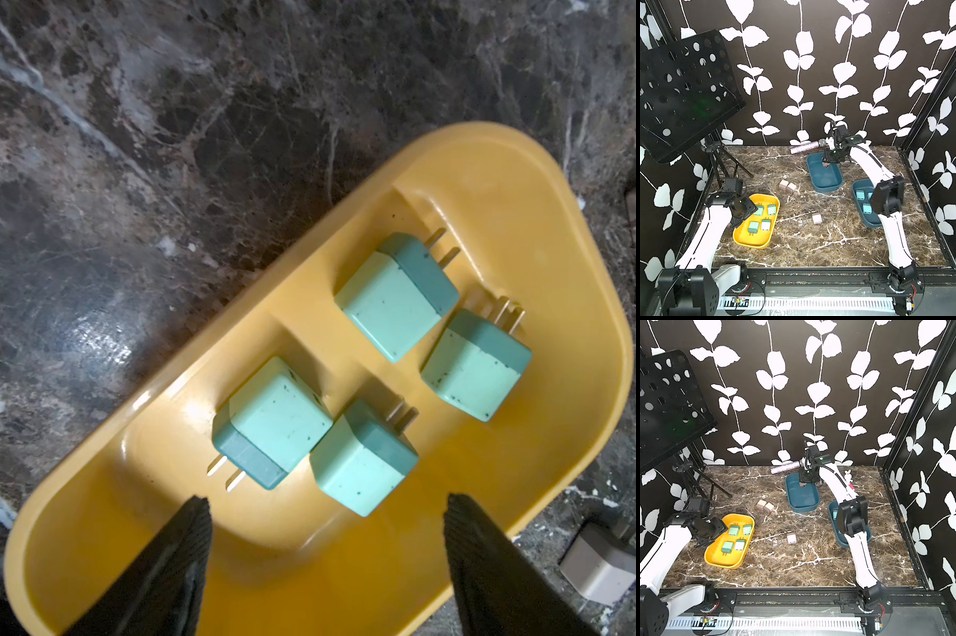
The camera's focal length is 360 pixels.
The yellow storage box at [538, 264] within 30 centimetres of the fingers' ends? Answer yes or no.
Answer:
Yes
